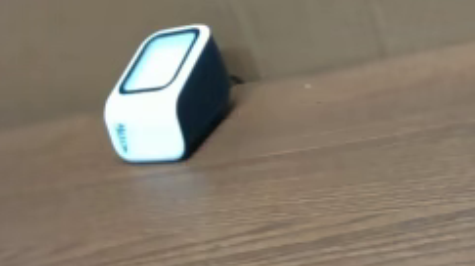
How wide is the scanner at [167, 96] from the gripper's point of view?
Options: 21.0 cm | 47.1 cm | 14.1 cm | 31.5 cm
14.1 cm
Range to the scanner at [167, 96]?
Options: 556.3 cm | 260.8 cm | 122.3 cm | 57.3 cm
57.3 cm
